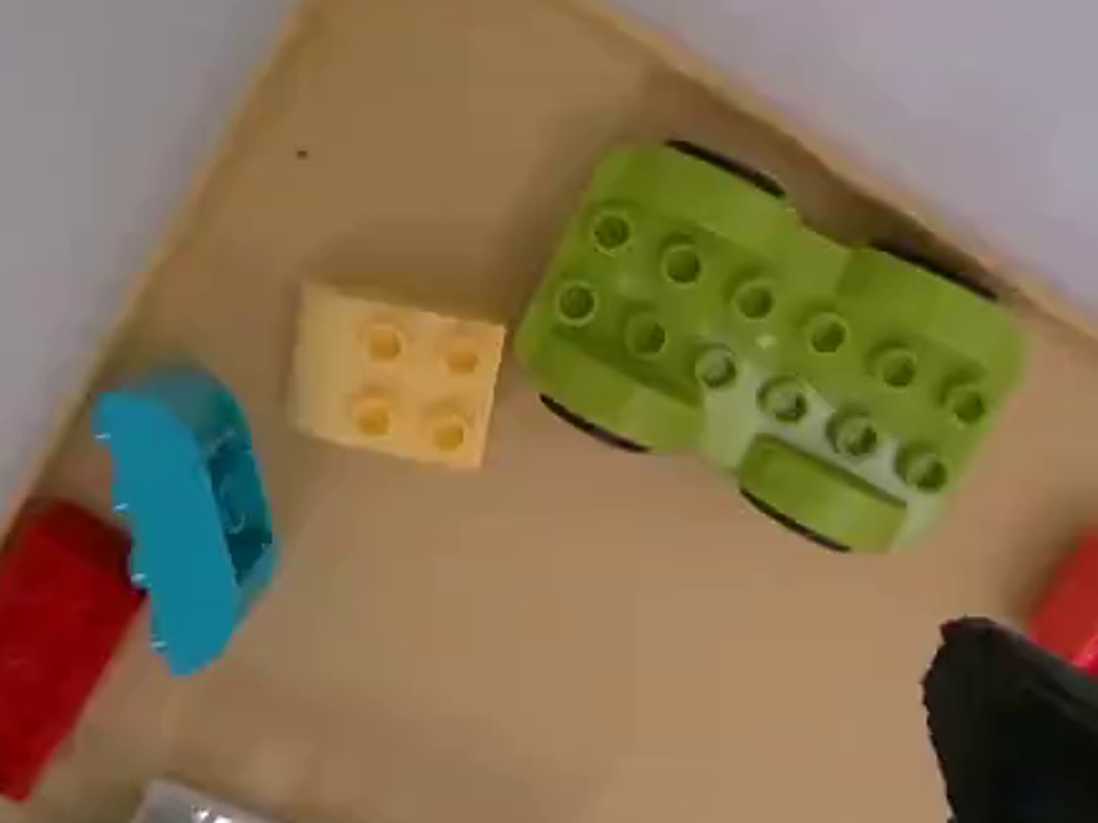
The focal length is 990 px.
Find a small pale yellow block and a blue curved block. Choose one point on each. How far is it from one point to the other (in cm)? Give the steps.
Small pale yellow block: at (391, 376), depth ~ 21.9 cm
Blue curved block: at (190, 494), depth ~ 21.5 cm
Difference across the image ~ 5.1 cm
Depth difference = 21.9 - 21.5 = 0.4 cm
Distance = sqrt(difference across the image**2 + depth difference**2) = sqrt(5.1**2 + 0.4**2) = 5.1 cm
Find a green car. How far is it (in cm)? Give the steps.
Pixel: (839, 373)
Edges: (560, 247), (970, 452)
Size in pixels = sqrt((970 - 560)**2 + (452 - 247)**2) = 458 px
Real size ~ 9.7 cm
Depth = focal length * real size / size in pixels = 990 * 9.7 / 458 = 21.0 cm
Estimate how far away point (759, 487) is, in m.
0.208
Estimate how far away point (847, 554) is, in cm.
23.3
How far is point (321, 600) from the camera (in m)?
0.249
